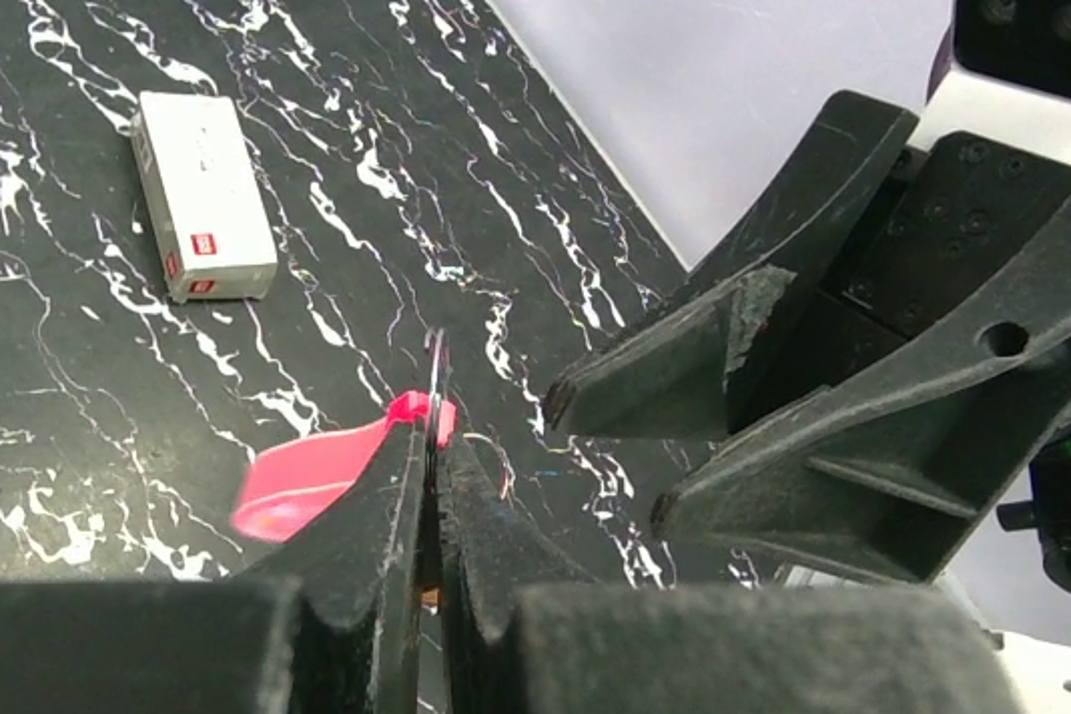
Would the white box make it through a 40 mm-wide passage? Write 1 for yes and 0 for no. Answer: 0
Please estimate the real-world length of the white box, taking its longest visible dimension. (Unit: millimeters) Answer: 118 mm
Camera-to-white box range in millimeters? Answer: 424 mm
